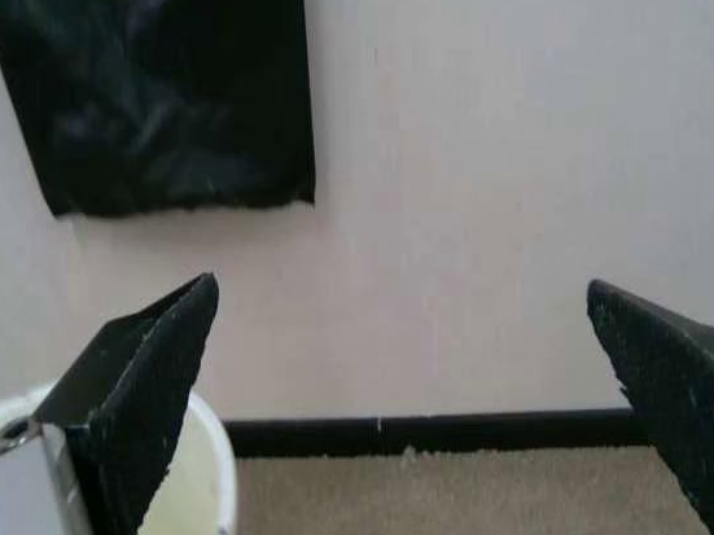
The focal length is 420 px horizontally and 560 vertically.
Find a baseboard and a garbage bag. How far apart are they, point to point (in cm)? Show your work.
Baseboard: at (609, 426), depth ≈ 63.0 cm
Garbage bag: at (157, 77), depth ≈ 44.6 cm
Difference across the image ≈ 68.4 cm
Depth difference = 63.0 − 44.6 = 18.4 cm
Straight-line distance = √(difference across the image² + depth difference²) = √(68.4² + 18.4²) = 70.8 cm
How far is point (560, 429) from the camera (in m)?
0.631
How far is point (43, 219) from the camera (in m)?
0.545
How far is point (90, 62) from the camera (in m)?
0.444
